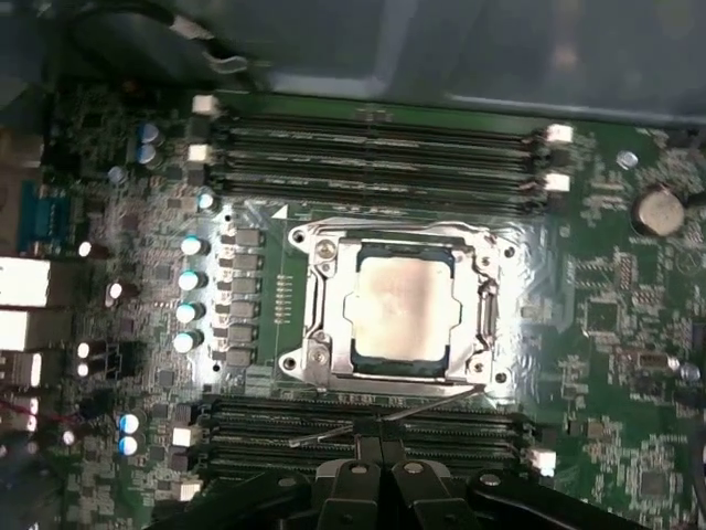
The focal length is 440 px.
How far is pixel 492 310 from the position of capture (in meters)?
0.192

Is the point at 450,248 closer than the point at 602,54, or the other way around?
the point at 602,54

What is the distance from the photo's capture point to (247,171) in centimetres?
19.3

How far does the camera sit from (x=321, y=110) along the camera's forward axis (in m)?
0.196

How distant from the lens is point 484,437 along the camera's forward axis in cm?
19.3

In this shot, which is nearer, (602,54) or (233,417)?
(602,54)

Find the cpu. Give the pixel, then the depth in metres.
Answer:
(404, 301), 0.188 metres

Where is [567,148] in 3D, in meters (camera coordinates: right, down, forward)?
(0.099, -0.056, 0.199)

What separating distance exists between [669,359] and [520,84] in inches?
5.46

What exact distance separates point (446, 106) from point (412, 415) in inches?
5.51

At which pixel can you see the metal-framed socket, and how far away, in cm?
(318, 332), 19.2 cm

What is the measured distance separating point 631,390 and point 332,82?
0.194 m

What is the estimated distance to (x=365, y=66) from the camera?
174 millimetres

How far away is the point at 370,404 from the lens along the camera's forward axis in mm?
194

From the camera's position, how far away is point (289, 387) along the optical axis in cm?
19.4

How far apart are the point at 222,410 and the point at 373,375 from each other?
67 mm

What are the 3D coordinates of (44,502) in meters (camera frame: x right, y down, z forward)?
(-0.130, 0.098, 0.182)

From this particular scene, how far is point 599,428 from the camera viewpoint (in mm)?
196
